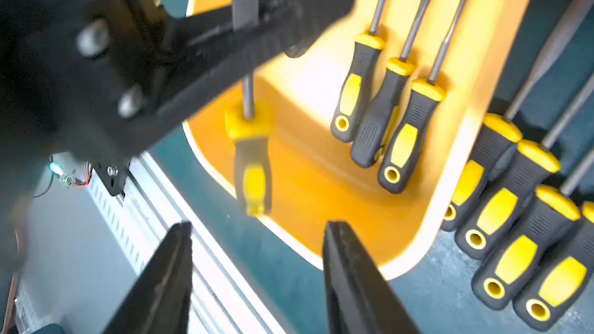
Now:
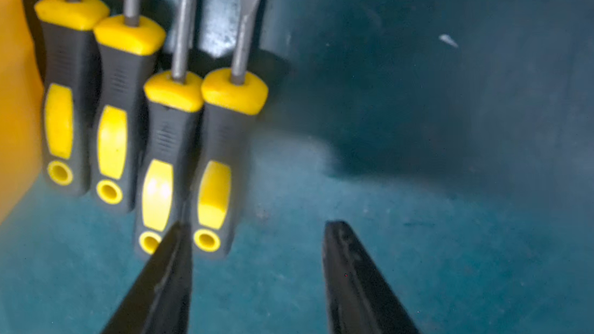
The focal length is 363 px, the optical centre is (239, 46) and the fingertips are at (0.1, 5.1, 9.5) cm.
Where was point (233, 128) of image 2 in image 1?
out of view
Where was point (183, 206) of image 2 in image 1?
[531, 276]
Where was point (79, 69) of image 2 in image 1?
[496, 161]
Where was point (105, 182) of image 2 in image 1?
[476, 232]
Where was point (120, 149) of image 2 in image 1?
[501, 217]
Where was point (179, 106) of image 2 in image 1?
[561, 211]
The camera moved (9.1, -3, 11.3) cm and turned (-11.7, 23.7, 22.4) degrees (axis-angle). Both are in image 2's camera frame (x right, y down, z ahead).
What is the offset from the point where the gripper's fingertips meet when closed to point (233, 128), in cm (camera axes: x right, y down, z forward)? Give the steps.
In image 1: out of view, so can't triangulate
Estimated depth ≈ 9.8 cm
Right of the camera = (x − centre x) × depth / focal length = (233 − 239) × 9.8 / 363 = -0.2 cm
Down from the camera = (y − centre y) × depth / focal length = (128 − 46) × 9.8 / 363 = 2.2 cm
Offset = (right, down, depth) − fingertips = (-0.2, 2.2, 9.8) − (0.1, 5.1, 9.5) = (-0.3, -2.9, 0.3) cm
Between the fingers? no
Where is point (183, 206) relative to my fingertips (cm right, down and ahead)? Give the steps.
In image 1: (531, 276)
Lens distortion: small
Without the rotation = (531, 276) rotated by (11.7, -23.7, -22.4) degrees = (362, 81)
Parallax in x = 362 − 183 = 179 px
Pixels from centre = 362 − 239 = 123 px
Depth = (focal length × move right − pixels from centre × move ahead) / parallax = (363 × 9.1 − 123 × 11.3) / 179 = (3303.3 − 1389.9) / 179 = 1913.4 / 179 = 10.7 cm
Right of the camera ≈ -1.6 cm
Down from the camera ≈ 4.4 cm
Offset = (right, down, depth) − fingertips = (-1.6, 4.4, 10.7) − (0.1, 5.1, 9.5) = (-1.7, -0.7, 1.2) cm
Between the fingers? maybe
